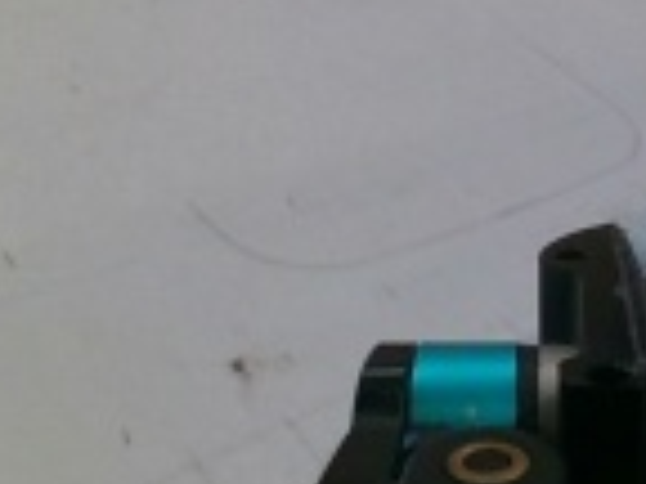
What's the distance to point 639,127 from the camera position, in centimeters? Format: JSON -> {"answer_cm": 30.5}
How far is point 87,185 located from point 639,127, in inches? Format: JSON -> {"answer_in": 6.6}
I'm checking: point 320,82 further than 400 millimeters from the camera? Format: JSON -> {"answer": false}
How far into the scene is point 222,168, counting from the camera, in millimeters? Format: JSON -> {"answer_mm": 264}
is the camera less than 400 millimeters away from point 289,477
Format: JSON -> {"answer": true}
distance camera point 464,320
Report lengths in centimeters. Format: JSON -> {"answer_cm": 22.6}
